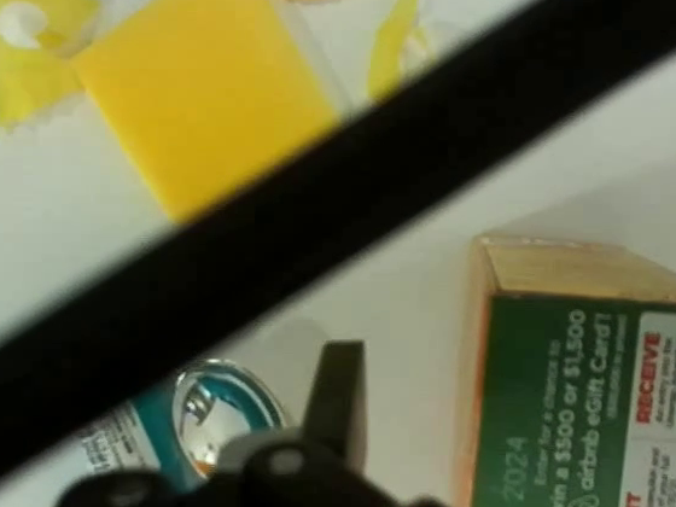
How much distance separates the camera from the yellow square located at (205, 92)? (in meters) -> Around 0.289 m.
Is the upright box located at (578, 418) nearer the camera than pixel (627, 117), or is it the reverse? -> The upright box located at (578, 418).
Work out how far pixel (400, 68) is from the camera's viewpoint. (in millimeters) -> Around 282 mm.
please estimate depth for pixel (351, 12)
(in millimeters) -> Around 284 mm.
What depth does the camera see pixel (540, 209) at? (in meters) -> Around 0.280 m.
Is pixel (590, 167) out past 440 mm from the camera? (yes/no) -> No.
